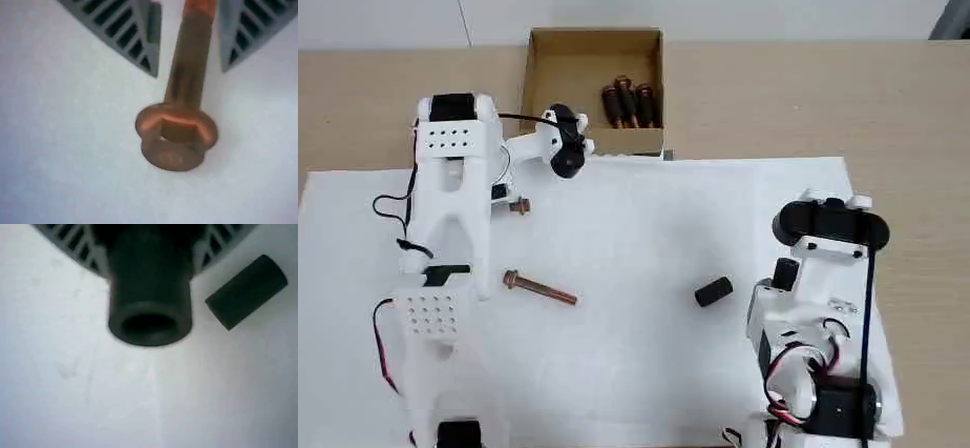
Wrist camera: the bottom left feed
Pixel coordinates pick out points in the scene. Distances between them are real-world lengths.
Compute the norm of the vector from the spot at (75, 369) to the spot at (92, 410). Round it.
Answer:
About 0.05 m
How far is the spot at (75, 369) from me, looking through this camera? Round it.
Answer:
About 0.24 m
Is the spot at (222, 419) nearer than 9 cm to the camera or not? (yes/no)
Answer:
No
